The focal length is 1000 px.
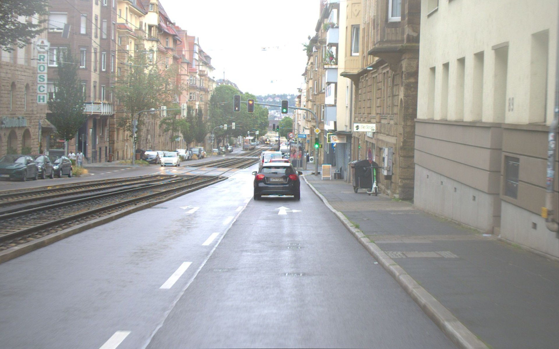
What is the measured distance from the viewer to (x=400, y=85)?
1549 inches

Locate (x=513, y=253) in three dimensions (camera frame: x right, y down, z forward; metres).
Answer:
(3.67, 1.23, 15.66)

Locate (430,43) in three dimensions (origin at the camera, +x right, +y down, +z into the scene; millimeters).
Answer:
(4435, -3815, 29299)

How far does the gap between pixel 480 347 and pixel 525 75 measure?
9878 millimetres

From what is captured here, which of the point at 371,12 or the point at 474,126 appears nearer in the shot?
the point at 474,126

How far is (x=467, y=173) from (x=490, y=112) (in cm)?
190

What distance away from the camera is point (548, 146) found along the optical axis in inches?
590

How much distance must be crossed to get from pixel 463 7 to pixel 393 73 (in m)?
19.7

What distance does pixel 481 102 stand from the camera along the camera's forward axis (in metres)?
20.9

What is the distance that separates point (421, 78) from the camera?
113 feet

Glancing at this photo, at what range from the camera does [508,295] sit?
425 inches

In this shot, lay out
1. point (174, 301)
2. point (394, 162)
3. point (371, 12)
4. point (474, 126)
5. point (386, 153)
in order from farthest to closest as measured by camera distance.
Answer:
1. point (371, 12)
2. point (386, 153)
3. point (394, 162)
4. point (474, 126)
5. point (174, 301)

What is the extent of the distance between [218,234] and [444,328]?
11.3 m

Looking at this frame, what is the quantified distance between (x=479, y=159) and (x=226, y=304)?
10.9 metres

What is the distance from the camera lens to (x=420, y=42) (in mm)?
34303

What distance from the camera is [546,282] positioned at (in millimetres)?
11916

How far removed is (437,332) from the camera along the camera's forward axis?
357 inches

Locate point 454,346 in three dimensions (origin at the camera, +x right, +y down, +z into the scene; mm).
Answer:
(1466, 1428, 8348)

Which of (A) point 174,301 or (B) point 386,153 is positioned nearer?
(A) point 174,301

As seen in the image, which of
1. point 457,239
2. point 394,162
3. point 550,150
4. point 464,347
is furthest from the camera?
point 394,162

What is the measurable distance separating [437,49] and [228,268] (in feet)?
50.1

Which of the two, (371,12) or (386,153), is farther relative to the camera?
(371,12)

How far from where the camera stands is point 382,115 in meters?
47.1
